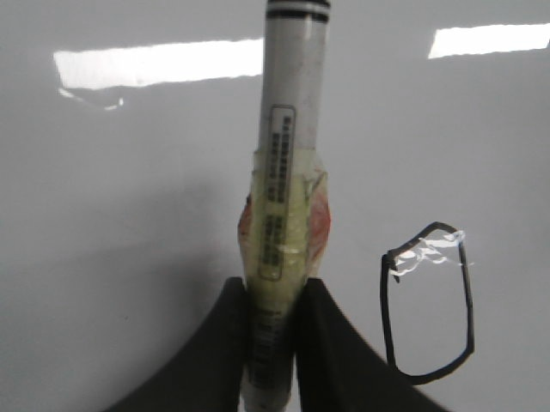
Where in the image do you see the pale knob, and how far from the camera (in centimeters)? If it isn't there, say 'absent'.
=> absent
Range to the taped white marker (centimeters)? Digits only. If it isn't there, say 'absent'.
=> 9.6
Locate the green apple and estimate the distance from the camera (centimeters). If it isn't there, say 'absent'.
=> absent
